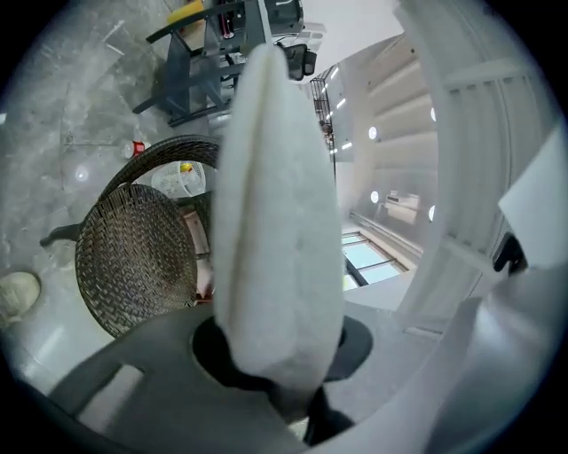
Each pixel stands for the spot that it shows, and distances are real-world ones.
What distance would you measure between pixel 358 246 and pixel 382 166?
3.546 meters

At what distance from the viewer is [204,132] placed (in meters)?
0.766

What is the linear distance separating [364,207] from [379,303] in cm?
482.9

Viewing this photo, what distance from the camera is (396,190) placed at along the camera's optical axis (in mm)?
4100

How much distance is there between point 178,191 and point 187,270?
447mm

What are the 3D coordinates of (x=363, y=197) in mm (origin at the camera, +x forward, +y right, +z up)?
(5915, 3971, 1364)

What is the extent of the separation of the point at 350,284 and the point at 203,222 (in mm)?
4115

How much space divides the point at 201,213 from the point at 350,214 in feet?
24.490

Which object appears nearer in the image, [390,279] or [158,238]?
[158,238]

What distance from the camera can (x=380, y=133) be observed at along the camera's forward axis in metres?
4.307

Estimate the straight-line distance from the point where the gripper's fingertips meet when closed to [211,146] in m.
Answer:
0.348

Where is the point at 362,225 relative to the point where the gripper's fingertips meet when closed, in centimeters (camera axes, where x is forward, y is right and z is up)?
(579.3, 385.9, 2.2)

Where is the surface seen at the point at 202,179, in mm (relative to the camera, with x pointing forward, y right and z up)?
(764, -511, 293)

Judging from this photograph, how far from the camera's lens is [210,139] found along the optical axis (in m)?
0.263

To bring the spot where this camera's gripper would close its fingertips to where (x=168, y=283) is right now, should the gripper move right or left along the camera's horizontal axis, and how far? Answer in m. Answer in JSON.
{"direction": "left", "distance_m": 0.341}

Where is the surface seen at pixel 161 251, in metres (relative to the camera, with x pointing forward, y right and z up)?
(0.302, -0.343, -0.075)

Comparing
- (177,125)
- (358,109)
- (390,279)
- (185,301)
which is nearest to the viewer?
(185,301)

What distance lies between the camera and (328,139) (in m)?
5.877

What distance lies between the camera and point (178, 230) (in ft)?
1.266

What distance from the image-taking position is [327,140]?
5.914 metres

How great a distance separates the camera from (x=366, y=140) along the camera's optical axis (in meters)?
4.898

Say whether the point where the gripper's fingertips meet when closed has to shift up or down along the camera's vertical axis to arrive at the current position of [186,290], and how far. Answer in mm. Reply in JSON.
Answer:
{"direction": "down", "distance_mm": 172}

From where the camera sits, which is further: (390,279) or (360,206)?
(360,206)

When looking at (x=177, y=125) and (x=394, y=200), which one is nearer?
(x=177, y=125)

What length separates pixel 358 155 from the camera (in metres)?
5.421

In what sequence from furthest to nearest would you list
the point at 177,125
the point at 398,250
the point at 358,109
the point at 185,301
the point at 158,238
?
the point at 358,109 → the point at 398,250 → the point at 177,125 → the point at 185,301 → the point at 158,238

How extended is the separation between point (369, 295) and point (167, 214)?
366.4 cm
